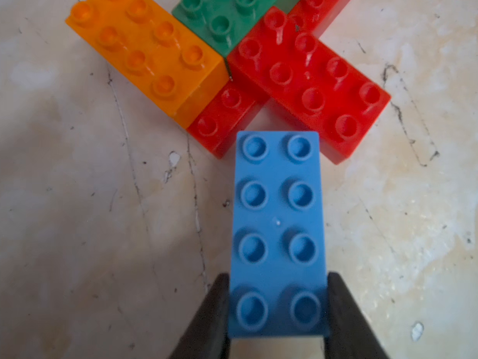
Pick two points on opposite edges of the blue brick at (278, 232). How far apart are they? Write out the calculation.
Real size ≈ 3.0 cm
Opposite edges: (233, 234), (323, 232)
Size in pixels = √((323 - 233)² + (234 - 232)²) = 90 px
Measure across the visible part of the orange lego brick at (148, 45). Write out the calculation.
Real size ≈ 3.0 cm
Opposite edges: (123, 74), (173, 17)
Size in pixels = √((173 - 123)² + (74 - 17)²) = 76 px
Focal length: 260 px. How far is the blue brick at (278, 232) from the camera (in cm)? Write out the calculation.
Distance = focal length · real size / size in pixels = 260 · 3.0 / 90 = 8.7 cm
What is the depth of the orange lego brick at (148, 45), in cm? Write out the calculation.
Distance = focal length · real size / size in pixels = 260 · 3.0 / 76 = 10.3 cm
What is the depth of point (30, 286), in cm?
12.2
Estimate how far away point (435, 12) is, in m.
0.156
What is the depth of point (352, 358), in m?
0.060
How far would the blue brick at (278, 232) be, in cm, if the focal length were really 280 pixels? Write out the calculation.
Distance = focal length · real size / size in pixels = 280 · 3.0 / 90 = 9.3 cm
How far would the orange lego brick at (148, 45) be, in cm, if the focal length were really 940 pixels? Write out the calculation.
Distance = focal length · real size / size in pixels = 940 · 3.0 / 76 = 37.1 cm
